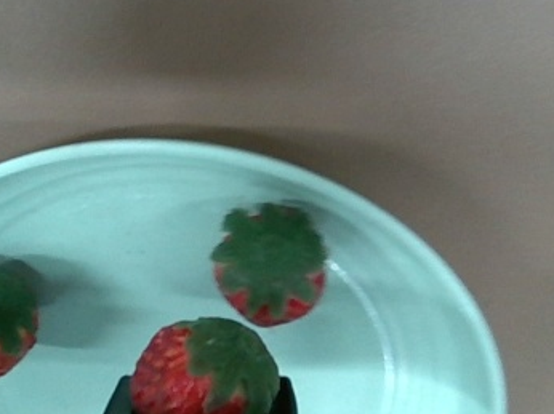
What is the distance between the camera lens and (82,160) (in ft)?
0.488

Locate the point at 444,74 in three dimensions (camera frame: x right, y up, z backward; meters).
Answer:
(0.044, 0.035, -0.165)

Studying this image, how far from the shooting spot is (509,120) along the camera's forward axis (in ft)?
0.564

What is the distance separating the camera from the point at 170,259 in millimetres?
183

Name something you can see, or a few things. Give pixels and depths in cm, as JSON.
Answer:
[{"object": "strawberry", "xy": [200, 392], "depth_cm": 13.5}]

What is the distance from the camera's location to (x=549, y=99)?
169mm

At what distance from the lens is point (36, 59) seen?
0.159 metres

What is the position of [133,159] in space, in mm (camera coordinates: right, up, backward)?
(-36, 12, -153)

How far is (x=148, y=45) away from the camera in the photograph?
15.8 cm

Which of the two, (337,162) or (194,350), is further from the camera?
(337,162)

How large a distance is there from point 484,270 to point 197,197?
9.1 cm

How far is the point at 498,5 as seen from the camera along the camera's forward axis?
6.19 inches

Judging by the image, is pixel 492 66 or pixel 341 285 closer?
pixel 492 66

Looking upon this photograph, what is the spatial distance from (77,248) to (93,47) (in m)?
0.060

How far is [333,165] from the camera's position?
0.176 meters

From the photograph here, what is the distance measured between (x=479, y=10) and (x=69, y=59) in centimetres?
10.7

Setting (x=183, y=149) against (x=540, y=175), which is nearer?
(x=183, y=149)

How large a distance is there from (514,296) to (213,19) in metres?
0.126
